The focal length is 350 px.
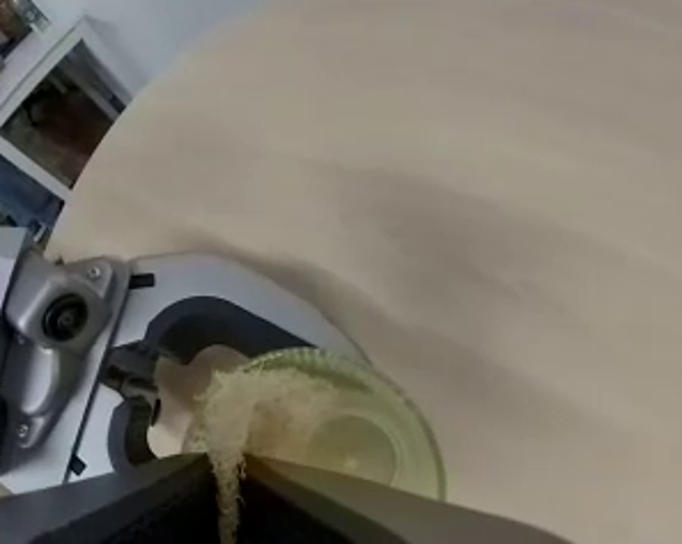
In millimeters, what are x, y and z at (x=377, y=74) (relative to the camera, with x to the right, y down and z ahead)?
(40, -176, 297)

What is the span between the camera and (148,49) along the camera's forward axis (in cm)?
95.6

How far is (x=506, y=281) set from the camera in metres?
0.202

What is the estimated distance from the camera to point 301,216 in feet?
0.799

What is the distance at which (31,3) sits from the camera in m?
0.749

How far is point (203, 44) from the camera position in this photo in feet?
1.351

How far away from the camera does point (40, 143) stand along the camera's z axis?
5.827 ft

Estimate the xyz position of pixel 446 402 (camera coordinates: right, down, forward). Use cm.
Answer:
(5.5, 6.5, 17.6)

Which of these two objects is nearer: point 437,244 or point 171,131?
point 437,244

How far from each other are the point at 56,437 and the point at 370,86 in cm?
32.8

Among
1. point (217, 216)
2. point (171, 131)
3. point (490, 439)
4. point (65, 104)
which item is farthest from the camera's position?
point (65, 104)

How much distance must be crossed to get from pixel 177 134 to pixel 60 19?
4.072 feet

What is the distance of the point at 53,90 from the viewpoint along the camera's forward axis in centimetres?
199.0

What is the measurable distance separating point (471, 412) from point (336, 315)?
0.292 ft

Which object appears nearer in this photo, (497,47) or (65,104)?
(497,47)

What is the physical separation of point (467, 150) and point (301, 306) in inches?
7.01

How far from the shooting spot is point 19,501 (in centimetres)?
4.5

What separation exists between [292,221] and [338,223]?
0.033 meters

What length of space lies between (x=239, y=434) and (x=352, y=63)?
333 millimetres

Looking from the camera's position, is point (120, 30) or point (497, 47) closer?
point (497, 47)

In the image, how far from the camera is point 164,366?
0.685 feet

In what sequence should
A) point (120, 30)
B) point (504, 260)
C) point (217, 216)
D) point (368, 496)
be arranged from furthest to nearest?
point (120, 30)
point (217, 216)
point (504, 260)
point (368, 496)

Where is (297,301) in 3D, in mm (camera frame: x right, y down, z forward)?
(-18, 12, 143)
